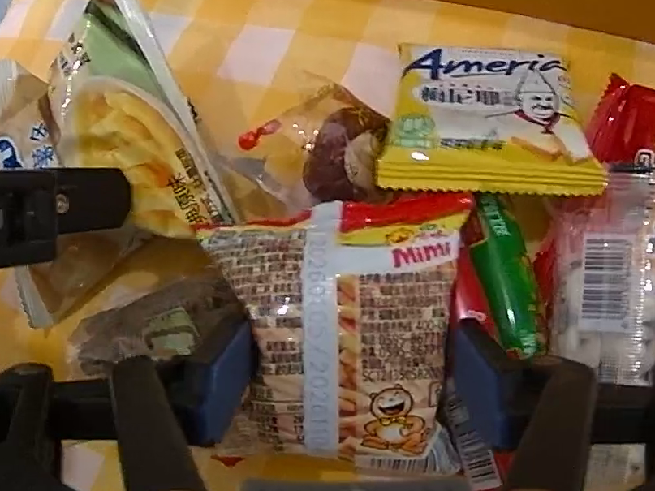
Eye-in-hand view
> Set the gripper width for the yellow foil snack packet seen at (x=484, y=118): how wide is it, in mm?
That'd be about 58 mm.
> What depth would a depth sensor at the camera report for the yellow foil snack packet seen at (x=484, y=118), in mm?
185 mm.
